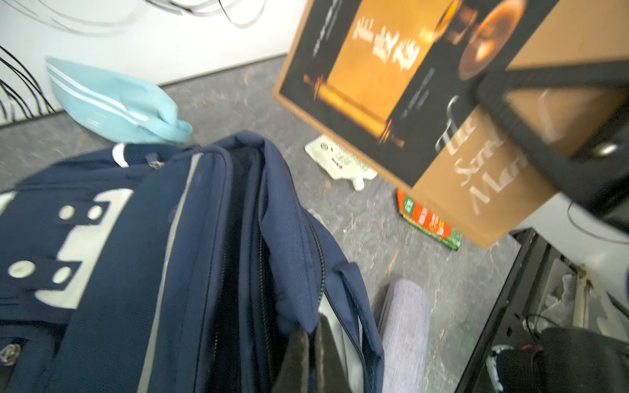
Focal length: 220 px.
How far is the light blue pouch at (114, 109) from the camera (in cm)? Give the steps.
True span: about 10.0 cm
Endpoints: (108, 139), (123, 75)
Span in the image = sqrt((123 - 108)^2 + (139 - 75)^2) = 66 px
Depth = focal length * true span / span in the image = 220 * 10.0 / 66 = 33.3 cm
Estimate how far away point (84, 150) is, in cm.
35.7
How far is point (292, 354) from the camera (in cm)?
7.0
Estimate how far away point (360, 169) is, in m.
0.453
